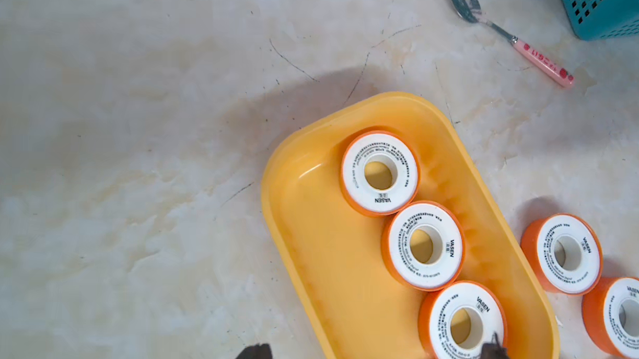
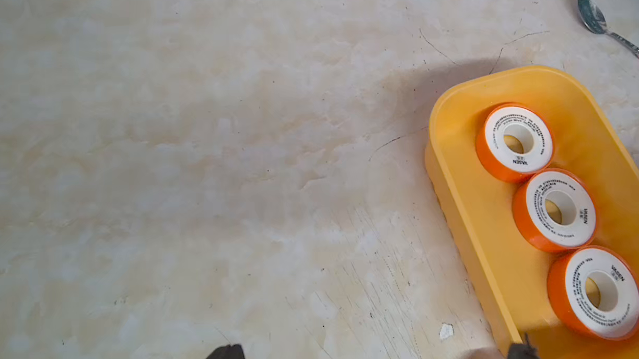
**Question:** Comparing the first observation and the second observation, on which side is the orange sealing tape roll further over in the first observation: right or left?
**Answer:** Left.

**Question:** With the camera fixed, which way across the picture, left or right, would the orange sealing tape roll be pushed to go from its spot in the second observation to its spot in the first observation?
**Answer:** Left.

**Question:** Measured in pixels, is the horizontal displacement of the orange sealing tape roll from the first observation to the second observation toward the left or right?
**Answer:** Right.

